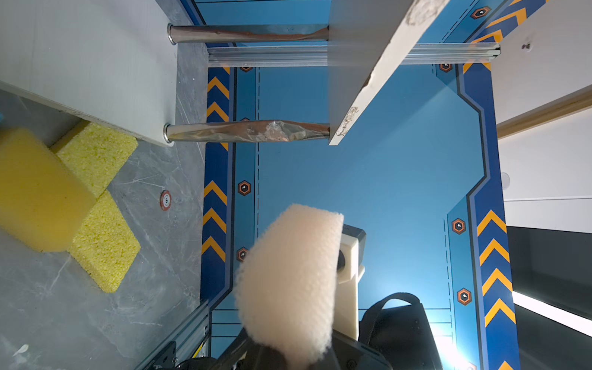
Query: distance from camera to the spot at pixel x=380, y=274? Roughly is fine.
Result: Relative to the camera, the spot at pixel x=380, y=274 sits at a depth of 78 centimeters.
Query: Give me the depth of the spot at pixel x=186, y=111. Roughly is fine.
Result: In camera coordinates, the spot at pixel x=186, y=111 has a depth of 62 centimeters.
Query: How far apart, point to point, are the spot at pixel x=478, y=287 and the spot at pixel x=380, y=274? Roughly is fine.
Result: A straight line from the spot at pixel x=478, y=287 to the spot at pixel x=380, y=274 would be 29 centimeters long.
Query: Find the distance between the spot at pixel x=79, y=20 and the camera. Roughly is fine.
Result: The z-distance from the camera to the spot at pixel x=79, y=20 is 24 centimeters.
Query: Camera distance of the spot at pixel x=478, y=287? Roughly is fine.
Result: Seen from the camera, the spot at pixel x=478, y=287 lies at a depth of 77 centimeters.
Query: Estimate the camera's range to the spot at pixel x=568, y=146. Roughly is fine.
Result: The picture puts the spot at pixel x=568, y=146 at a depth of 159 centimeters.
